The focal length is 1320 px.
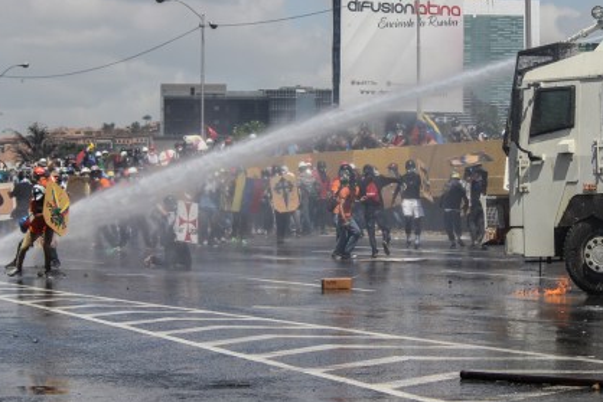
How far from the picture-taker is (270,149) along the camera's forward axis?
1046 inches

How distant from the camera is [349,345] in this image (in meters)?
12.4

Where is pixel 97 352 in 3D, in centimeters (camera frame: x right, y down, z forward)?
(-185, 137, 1204)

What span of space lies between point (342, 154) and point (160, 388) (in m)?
33.6

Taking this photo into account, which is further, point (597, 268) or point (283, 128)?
point (283, 128)

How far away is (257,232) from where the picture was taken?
133ft

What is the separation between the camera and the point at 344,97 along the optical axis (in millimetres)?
69254

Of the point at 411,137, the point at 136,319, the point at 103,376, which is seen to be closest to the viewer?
the point at 103,376

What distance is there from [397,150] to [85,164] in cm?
1132

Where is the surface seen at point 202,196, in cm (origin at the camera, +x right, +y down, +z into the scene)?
(-240, -11, 3208)

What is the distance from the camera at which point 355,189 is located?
2703cm

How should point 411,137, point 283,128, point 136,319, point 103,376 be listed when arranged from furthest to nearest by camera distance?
point 411,137 → point 283,128 → point 136,319 → point 103,376

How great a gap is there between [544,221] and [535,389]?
27.1ft

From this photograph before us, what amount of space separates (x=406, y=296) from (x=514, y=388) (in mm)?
8411

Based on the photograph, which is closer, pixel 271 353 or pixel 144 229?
pixel 271 353

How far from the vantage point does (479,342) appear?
1270 cm

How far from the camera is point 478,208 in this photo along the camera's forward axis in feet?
104

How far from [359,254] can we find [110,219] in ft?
18.0

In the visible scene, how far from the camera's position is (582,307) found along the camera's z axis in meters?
16.3

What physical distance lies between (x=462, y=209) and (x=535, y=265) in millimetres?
10204

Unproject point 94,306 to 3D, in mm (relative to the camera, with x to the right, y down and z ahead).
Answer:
(-2568, 1306, 16464)

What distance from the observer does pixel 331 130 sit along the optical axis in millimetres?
26752

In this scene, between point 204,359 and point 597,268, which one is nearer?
point 204,359
